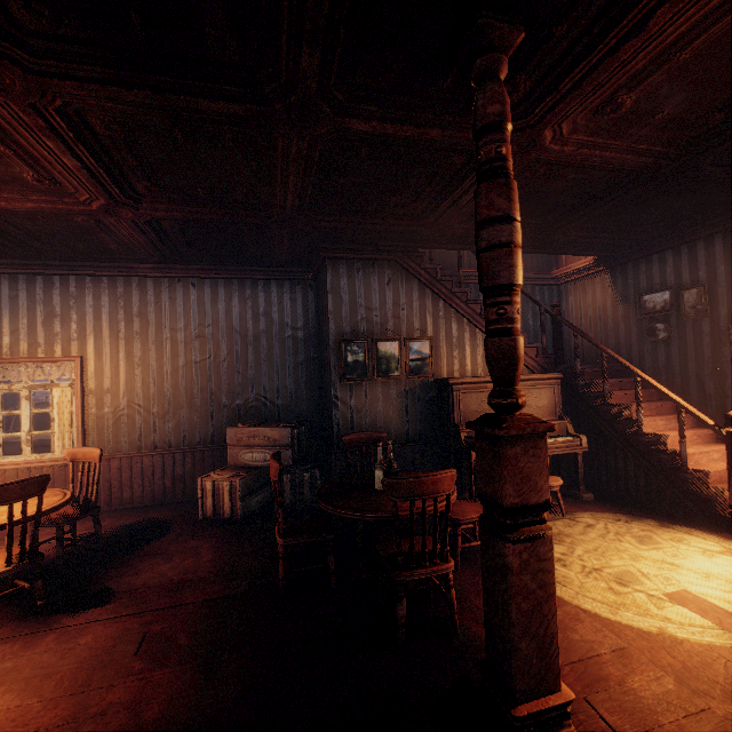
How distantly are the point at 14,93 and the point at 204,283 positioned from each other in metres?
3.92

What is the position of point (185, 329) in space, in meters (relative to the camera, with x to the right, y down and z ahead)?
(-3.06, -0.61, 6.23)

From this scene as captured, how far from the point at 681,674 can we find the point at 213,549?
4263 mm

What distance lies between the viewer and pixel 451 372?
6020 millimetres

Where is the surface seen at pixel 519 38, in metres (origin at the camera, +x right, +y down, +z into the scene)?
(0.88, -1.87, 2.08)

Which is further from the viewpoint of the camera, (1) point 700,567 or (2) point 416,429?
(2) point 416,429

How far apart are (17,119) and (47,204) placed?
60.0 inches

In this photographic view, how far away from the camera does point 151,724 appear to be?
6.94 feet

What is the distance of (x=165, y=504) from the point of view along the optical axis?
19.5 ft

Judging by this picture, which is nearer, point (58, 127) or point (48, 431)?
point (58, 127)

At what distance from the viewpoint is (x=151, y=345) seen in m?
6.09

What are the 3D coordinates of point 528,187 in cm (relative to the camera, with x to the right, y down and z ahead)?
(180, -198, 404)

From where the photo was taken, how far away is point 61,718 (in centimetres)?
218

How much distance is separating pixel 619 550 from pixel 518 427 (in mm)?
3063

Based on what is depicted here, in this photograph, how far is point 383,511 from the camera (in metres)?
3.06

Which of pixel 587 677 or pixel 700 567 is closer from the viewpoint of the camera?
pixel 587 677

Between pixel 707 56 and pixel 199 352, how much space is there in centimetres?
665

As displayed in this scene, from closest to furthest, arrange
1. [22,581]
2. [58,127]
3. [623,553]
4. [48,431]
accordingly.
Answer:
[58,127] < [22,581] < [623,553] < [48,431]

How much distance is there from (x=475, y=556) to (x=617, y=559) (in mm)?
1360

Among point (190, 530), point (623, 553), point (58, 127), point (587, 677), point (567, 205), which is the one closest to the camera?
point (587, 677)

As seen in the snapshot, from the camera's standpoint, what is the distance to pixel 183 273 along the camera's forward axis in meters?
6.16

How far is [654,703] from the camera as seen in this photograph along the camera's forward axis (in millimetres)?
2102

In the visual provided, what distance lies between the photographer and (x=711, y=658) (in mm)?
2406
